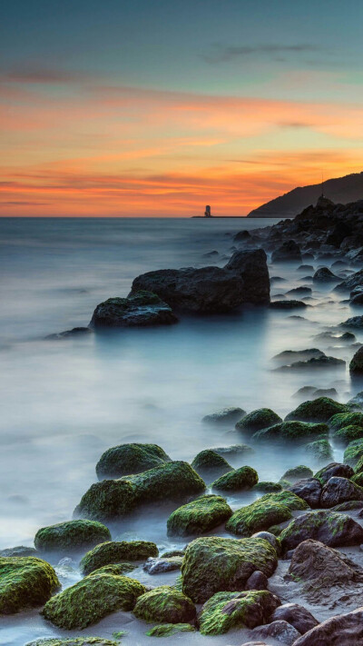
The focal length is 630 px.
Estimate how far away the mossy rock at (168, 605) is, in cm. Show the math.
Edge pixels: (133, 609), (196, 611)
True size ≈ 33.8 cm
Size in pixels = √((196 - 133)² + (611 - 609)²) = 63 px
Distance = focal length · true size / size in pixels = 630 · 33.8 / 63 = 338.0 cm
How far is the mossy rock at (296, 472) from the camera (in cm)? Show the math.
Edge pixels: (280, 480), (313, 472)
True size ≈ 31.7 cm
Size in pixels = √((313 - 280)² + (480 - 472)²) = 34 px
Distance = focal length · true size / size in pixels = 630 · 31.7 / 34 = 587.4 cm
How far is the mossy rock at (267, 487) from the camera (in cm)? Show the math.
Edge pixels: (253, 488), (282, 488)
True size ≈ 25.7 cm
Size in pixels = 282 - 253 = 29 px
Distance = focal length · true size / size in pixels = 630 · 25.7 / 29 = 558.3 cm
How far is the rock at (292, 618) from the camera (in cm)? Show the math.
Edge pixels: (277, 607), (316, 625)
True size ≈ 20.8 cm
Size in pixels = √((316 - 277)² + (625 - 607)²) = 43 px
Distance = focal length · true size / size in pixels = 630 · 20.8 / 43 = 304.7 cm
